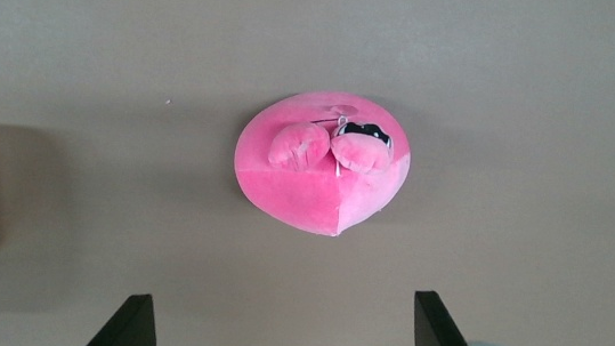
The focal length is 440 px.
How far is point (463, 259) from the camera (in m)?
0.571
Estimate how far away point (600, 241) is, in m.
0.562
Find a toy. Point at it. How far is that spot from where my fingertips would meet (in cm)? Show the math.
Where the fingertips would meet: at (285, 300), depth: about 16.4 cm
Toy: at (323, 158), depth: about 39.9 cm
Forward = object depth - fingertip depth = 39.9 - 16.4 = 23.5 cm
Right of the fingertips: about 1.9 cm
Down from the fingertips: about -4.3 cm
Total distance = sqrt(forward^2 + right^2 + down^2) = sqrt(23.5^2 + 1.9^2 + (-4.3)^2) = 24.0 cm
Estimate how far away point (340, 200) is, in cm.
41.3
